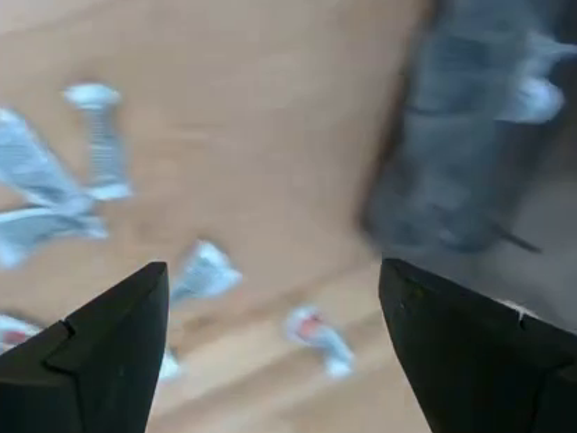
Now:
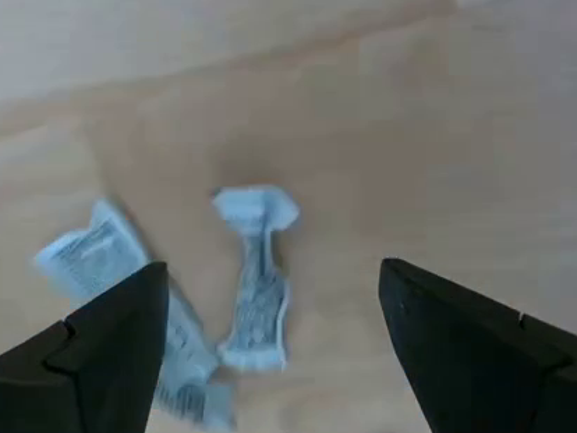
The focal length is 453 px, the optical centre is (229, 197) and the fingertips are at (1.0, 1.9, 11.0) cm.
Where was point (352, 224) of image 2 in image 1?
[150, 98]
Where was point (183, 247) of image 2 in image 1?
[52, 122]
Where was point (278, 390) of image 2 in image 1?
[131, 212]
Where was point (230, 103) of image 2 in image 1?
[63, 39]
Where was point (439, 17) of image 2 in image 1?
out of view
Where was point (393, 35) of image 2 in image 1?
out of view
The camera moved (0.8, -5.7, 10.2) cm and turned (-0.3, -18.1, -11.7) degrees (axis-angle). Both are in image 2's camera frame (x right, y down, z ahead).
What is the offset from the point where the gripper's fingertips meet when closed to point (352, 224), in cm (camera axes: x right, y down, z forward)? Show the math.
Same point in image 1: (150, 98)
Lens distortion: small
Corrected for the turn = (150, 98) rotated by (0.3, 18.1, 11.7) degrees = (315, 96)
Disparity in y = 96 - 224 = -128 px
Pixels from centre = 96 - 197 = -101 px
Depth = (focal length * move down - pixels from centre * move ahead) / disparity = (453 * (-5.7) - (-101) * 10.2) / (-128) = (-2582.1 - (-1030.2)) / (-128) = -1551.9 / (-128) = 12.1 cm
Right of the camera = (x - centre x) * depth / focal length = (352 - 229) * 12.1 / 453 = 3.3 cm
Down from the camera = (y - centre y) * depth / focal length = (224 - 197) * 12.1 / 453 = 0.7 cm
From the fingertips = (right, down, depth) - fingertips = (3.3, 0.7, 12.1) - (1.0, 1.9, 11.0) = (2.3, -1.2, 1.1) cm
If I closed now, would that point be between the fingertips? maybe
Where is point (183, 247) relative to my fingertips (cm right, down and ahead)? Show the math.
Same point in image 1: (52, 122)
Lens distortion: small
Corrected for the turn = (52, 122) rotated by (0.3, 18.1, 11.7) degrees = (220, 106)
Disparity in y = 106 - 247 = -141 px
Pixels from centre = 106 - 197 = -91 px
Depth = (focal length * move down - pixels from centre * move ahead) / disparity = (453 * (-5.7) - (-91) * 10.2) / (-141) = (-2582.1 - (-928.2)) / (-141) = -1653.9 / (-141) = 11.7 cm
Right of the camera = (x - centre x) * depth / focal length = (183 - 229) * 11.7 / 453 = -1.2 cm
Down from the camera = (y - centre y) * depth / focal length = (247 - 197) * 11.7 / 453 = 1.3 cm
From the fingertips = (right, down, depth) - fingertips = (-1.2, 1.3, 11.7) - (1.0, 1.9, 11.0) = (-2.2, -0.6, 0.7) cm
If I closed now, would that point be between the fingertips? maybe
